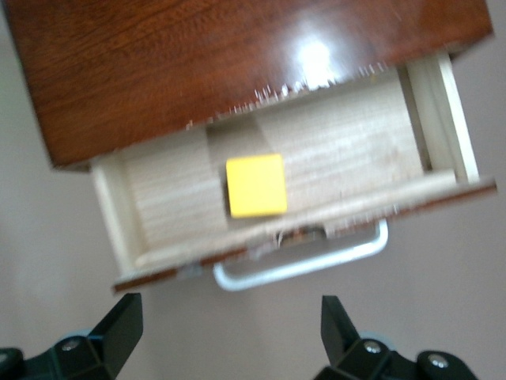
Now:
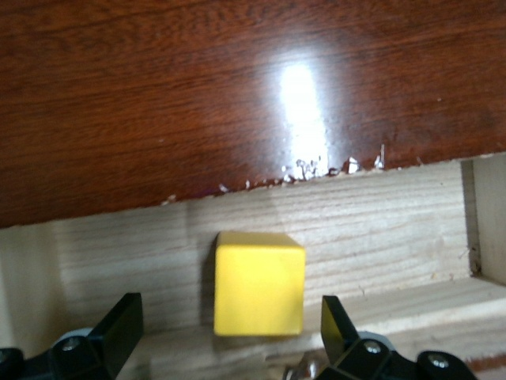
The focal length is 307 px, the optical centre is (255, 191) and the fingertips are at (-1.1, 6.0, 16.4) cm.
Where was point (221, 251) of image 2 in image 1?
[229, 163]
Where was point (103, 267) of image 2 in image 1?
[162, 196]
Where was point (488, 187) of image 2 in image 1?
[422, 101]
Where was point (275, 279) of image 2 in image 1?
[265, 177]
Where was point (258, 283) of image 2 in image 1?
[254, 181]
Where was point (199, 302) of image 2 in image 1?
[225, 212]
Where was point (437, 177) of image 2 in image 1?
[384, 100]
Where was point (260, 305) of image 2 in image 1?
[257, 194]
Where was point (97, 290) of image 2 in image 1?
[160, 211]
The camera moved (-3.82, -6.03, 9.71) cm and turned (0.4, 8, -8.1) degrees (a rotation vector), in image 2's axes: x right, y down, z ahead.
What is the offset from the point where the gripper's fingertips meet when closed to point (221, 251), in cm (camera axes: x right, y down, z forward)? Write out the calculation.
Same point in image 1: (229, 163)
Lens distortion: small
Without the rotation = (229, 163) rotated by (-0.4, -8, 8.1) degrees = (189, 158)
Disparity in y = 158 - 251 = -93 px
Pixels from centre = 158 - 191 = -33 px
Depth = (focal length · move down - pixels from centre · move ahead) / disparity = (307 · (-6.03) - (-33) · 9.71) / (-93) = (-1851.21 - (-320.43)) / (-93) = -1530.78 / (-93) = 16.5 cm
Right of the camera = (x - centre x) · depth / focal length = (221 - 255) · 16.5 / 307 = -1.8 cm
Down from the camera = (y - centre y) · depth / focal length = (251 - 191) · 16.5 / 307 = 3.2 cm
Offset = (right, down, depth) - fingertips = (-1.8, 3.2, 16.5) - (-1.1, 6.0, 16.4) = (-0.7, -2.8, 0.1) cm
Between the fingers? no
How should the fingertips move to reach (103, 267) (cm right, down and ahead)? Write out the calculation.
Same point in image 1: (162, 196)
Lens distortion: small
Without the rotation = (162, 196) rotated by (-0.4, -8, 8.1) degrees = (113, 181)
Disparity in y = 181 - 267 = -86 px
Pixels from centre = 181 - 191 = -10 px
Depth = (focal length · move down - pixels from centre · move ahead) / disparity = (307 · (-6.03) - (-10) · 9.71) / (-86) = (-1851.21 - (-97.1)) / (-86) = -1754.11 / (-86) = 20.4 cm
Right of the camera = (x - centre x) · depth / focal length = (103 - 255) · 20.4 / 307 = -10.1 cm
Down from the camera = (y - centre y) · depth / focal length = (267 - 191) · 20.4 / 307 = 5.1 cm
Offset = (right, down, depth) - fingertips = (-10.1, 5.1, 20.4) - (-1.1, 6.0, 16.4) = (-9.0, -0.9, 4.0) cm
Between the fingers? no
